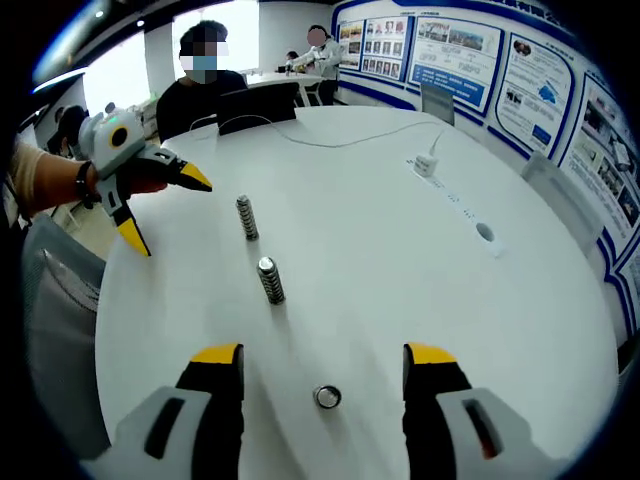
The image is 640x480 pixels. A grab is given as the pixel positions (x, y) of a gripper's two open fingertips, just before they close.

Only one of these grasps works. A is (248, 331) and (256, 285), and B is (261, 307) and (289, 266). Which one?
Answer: B

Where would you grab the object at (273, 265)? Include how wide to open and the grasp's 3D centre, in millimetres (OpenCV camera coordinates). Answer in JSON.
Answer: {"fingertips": [[250, 291], [292, 278]], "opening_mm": 37, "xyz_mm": [-44, 32, 171]}

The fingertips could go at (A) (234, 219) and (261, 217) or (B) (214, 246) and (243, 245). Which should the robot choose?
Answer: A

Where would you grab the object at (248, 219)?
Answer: [[229, 227], [266, 214]]

